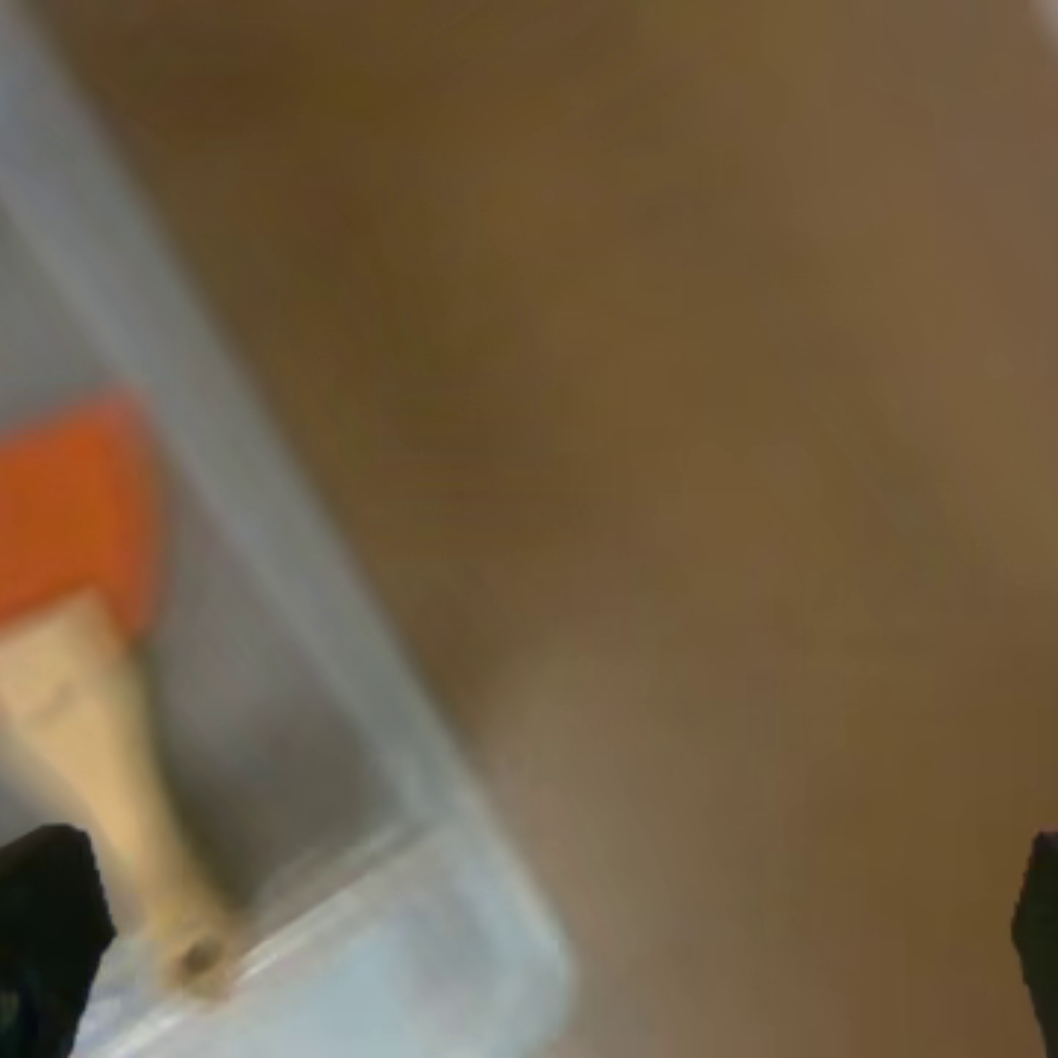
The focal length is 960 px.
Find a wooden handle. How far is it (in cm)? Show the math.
Location: (51, 680)
Endpoints: (18, 625), (202, 993)
Size in the image = sqrt((202 - 18)^2 + (993 - 625)^2) = 411 px
Actual size ≈ 12.9 cm
Distance = focal length * actual size / size in the image = 960 * 12.9 / 411 = 30.1 cm
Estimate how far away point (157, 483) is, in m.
0.280
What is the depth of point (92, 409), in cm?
27.3
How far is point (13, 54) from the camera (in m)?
0.260
